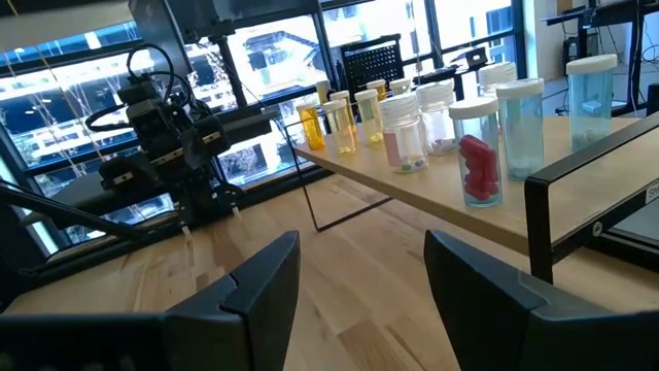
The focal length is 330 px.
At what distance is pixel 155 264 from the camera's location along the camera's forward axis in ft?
1.905

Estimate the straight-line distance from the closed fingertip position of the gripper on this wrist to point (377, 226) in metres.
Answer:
0.414

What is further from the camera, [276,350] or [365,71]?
[365,71]

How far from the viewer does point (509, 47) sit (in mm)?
4521

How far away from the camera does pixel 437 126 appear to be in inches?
11.74

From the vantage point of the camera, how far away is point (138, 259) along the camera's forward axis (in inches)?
24.52

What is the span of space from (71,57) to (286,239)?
4.904 ft

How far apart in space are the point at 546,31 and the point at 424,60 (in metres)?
1.766

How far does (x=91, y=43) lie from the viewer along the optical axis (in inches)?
46.85

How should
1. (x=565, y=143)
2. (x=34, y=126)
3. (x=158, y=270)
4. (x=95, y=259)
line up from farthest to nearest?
(x=34, y=126), (x=95, y=259), (x=158, y=270), (x=565, y=143)

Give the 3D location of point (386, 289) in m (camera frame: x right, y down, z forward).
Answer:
(0.057, 0.116, 0.376)

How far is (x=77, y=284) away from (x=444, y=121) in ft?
2.181

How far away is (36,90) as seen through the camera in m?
1.147

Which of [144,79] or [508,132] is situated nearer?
[508,132]

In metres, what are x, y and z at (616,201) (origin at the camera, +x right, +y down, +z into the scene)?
(0.146, 0.008, 0.172)

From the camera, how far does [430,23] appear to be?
13.301ft

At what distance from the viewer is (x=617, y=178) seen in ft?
0.630

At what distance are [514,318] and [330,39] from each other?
4.055m

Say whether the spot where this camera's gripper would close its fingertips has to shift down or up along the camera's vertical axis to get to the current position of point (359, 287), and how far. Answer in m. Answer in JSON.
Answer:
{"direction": "down", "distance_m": 0.099}

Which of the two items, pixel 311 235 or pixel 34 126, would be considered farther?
pixel 34 126

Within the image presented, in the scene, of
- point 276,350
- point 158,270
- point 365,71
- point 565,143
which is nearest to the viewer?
point 276,350

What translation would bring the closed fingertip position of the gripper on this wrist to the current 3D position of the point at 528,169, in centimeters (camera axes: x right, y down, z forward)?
(11.4, -2.9, 10.5)

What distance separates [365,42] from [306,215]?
2.038 meters

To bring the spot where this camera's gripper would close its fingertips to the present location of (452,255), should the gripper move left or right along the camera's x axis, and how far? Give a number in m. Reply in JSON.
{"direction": "right", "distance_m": 0.019}

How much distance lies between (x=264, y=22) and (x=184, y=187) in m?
3.434

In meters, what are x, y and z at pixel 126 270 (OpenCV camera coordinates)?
(-0.374, 0.149, 0.588)

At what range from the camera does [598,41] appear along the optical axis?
13.515 ft
